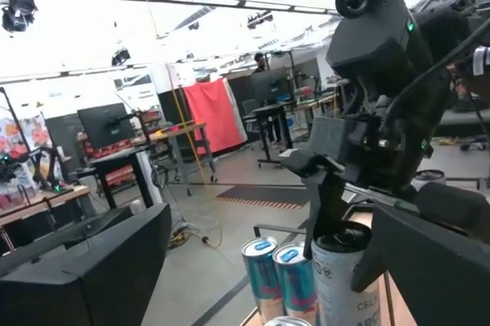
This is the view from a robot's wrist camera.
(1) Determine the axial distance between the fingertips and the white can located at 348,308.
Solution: Close to 9.9 cm.
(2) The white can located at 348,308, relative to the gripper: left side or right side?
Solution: Pretty sure it's right.
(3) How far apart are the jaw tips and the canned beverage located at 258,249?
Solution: approx 30.9 cm
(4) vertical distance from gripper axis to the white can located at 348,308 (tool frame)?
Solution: It's 14.7 cm down.
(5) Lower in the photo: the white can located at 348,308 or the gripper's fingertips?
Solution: In the photo, the white can located at 348,308 appears lower than the gripper's fingertips.
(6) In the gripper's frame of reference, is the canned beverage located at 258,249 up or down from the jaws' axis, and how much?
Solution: The gripper should go 19.1 cm down.
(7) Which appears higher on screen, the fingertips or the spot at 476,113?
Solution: In the shot, the spot at 476,113 appears higher than the fingertips.
